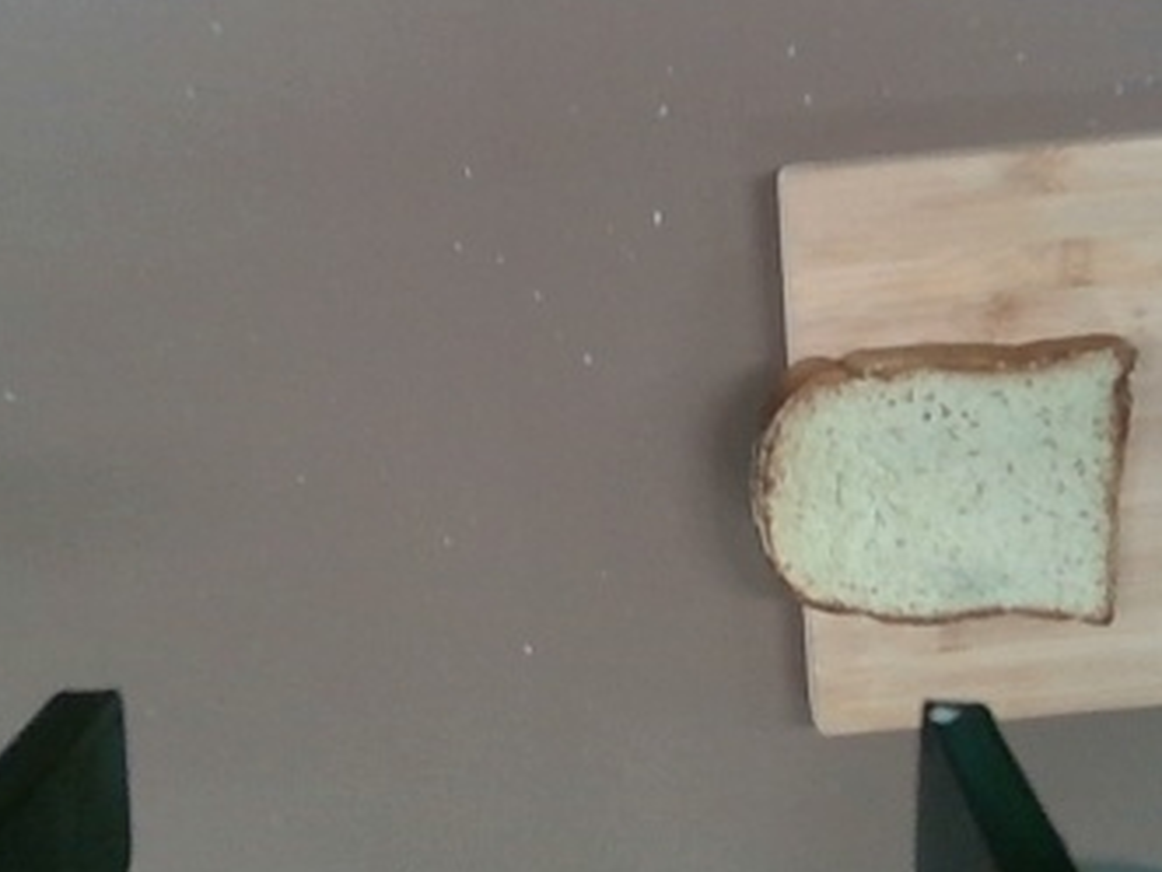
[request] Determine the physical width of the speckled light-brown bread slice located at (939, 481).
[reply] Something like 140 millimeters.
